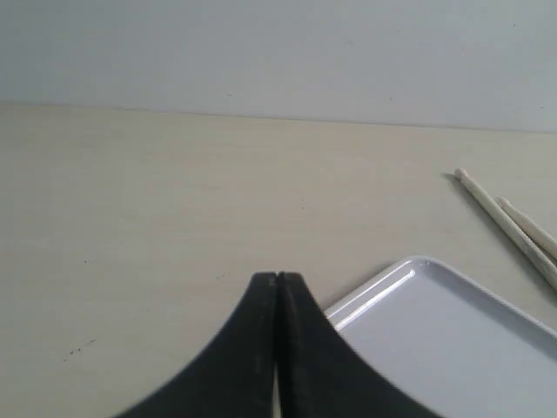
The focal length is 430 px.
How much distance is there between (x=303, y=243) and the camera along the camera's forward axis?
0.426 meters

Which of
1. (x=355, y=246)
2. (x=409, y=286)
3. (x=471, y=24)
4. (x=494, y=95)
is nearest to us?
(x=409, y=286)

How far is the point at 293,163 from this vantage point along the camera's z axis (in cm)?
56.3

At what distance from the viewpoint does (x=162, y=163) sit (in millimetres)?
537

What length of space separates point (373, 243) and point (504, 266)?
0.411 feet

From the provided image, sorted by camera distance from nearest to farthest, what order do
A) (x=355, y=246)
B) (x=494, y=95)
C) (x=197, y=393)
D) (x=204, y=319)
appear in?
1. (x=197, y=393)
2. (x=204, y=319)
3. (x=355, y=246)
4. (x=494, y=95)

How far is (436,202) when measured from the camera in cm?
51.0

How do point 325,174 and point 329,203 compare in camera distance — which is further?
point 325,174

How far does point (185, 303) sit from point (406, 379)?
0.581 ft

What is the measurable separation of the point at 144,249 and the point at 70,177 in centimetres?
16.2

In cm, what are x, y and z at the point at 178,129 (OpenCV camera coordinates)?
(-14.3, -8.8, 62.3)

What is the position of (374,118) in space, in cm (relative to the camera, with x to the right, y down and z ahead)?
(15.6, -11.3, 68.4)

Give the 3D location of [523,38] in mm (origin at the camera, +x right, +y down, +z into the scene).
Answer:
(349, -213, 612)

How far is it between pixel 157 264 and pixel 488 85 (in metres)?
0.552

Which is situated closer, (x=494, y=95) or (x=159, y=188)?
(x=159, y=188)

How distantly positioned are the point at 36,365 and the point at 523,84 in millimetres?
704

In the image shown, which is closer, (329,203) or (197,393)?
(197,393)

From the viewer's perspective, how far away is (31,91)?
2.127 ft

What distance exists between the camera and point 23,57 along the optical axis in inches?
24.34

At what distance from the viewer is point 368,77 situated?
64.4 cm

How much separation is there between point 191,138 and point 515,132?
0.521 metres

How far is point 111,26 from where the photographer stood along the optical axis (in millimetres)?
594

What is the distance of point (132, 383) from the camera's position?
0.949 ft
